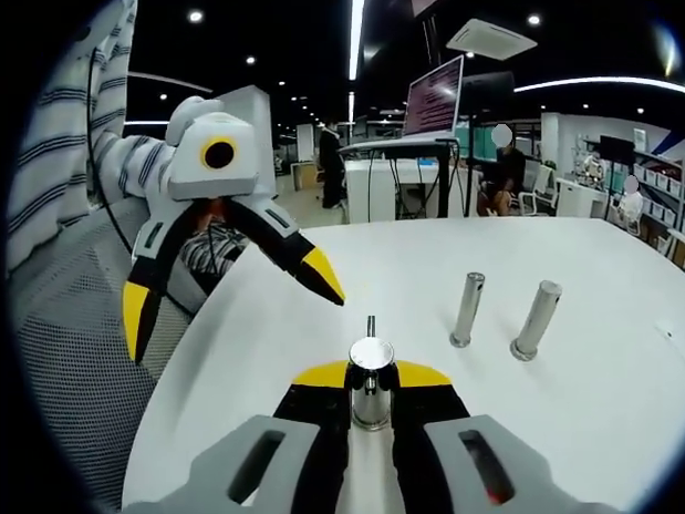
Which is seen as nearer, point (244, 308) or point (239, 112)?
point (244, 308)

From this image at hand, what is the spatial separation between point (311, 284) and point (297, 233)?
4.5cm

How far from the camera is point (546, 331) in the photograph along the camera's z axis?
150 millimetres

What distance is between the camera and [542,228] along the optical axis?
39.1 cm

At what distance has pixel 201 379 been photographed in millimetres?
149

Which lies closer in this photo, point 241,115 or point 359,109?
point 241,115

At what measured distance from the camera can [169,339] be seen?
198 mm

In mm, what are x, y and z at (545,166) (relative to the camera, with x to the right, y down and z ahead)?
(2578, -1192, 2013)

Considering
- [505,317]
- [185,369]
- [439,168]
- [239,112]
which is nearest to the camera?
[185,369]

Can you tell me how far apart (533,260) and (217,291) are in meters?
0.46

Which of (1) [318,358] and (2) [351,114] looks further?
(2) [351,114]

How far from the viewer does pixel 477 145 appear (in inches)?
53.58

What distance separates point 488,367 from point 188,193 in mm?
265

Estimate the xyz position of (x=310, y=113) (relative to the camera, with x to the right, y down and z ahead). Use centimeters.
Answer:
(-82.6, -344.0, 487.3)

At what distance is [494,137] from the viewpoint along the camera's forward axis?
4.142 feet

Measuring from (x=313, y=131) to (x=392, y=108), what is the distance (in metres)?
1.94

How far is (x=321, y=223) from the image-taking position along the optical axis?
314.0 centimetres

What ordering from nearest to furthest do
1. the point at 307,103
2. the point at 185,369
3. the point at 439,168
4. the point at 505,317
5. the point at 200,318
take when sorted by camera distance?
the point at 185,369, the point at 505,317, the point at 200,318, the point at 439,168, the point at 307,103

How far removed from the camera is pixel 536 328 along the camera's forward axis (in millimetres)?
123

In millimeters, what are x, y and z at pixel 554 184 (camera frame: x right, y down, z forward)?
(2801, -994, 2051)

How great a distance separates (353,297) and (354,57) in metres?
4.19

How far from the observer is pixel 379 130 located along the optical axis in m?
4.78

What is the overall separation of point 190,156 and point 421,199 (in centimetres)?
217.0
